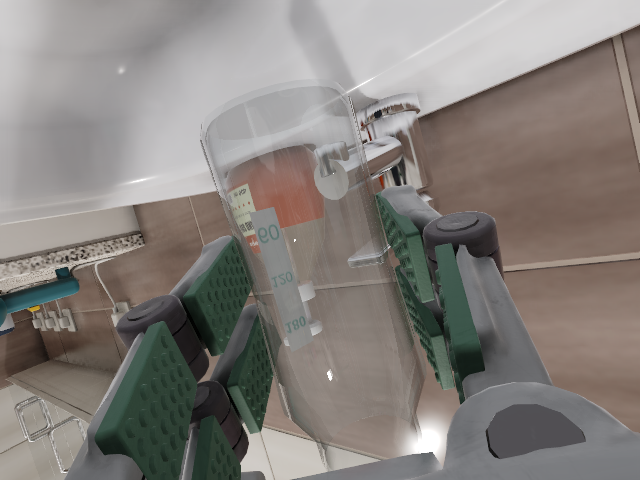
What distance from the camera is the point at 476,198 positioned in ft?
1.158

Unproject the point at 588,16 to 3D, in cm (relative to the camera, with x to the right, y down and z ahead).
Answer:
(16.4, -13.7, 22.6)

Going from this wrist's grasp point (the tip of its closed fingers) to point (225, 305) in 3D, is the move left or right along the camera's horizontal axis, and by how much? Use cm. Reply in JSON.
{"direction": "left", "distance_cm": 3.0}

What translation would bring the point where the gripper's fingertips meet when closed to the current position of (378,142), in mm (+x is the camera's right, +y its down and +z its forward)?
(42, -91, 146)

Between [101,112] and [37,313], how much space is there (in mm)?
1682

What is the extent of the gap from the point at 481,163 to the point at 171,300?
0.324 meters

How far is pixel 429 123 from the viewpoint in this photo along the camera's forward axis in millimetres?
365

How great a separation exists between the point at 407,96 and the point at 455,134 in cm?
9.0

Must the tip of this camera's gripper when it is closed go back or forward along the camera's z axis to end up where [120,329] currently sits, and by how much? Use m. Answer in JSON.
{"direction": "back", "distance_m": 0.040}

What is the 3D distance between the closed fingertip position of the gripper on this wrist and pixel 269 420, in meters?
0.626

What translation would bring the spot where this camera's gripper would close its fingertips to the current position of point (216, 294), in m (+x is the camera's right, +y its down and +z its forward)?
(-0.032, -0.003, -0.021)

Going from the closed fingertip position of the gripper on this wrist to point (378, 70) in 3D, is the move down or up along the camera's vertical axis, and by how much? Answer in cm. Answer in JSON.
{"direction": "up", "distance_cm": 13.3}

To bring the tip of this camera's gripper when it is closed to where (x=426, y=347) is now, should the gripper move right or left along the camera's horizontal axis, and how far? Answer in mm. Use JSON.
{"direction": "right", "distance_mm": 30}

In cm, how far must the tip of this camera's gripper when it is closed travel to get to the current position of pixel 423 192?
20.0

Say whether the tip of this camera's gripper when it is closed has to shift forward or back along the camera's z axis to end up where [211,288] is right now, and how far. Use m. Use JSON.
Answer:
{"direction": "back", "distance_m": 0.022}

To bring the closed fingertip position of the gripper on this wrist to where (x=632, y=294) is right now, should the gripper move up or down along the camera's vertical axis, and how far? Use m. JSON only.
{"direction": "down", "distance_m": 0.025}

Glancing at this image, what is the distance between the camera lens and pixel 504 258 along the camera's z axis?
0.350 meters

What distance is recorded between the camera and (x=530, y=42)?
24.5 cm

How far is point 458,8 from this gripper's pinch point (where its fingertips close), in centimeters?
18.4

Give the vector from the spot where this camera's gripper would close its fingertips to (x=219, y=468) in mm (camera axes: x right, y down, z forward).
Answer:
(-26, 36, -40)
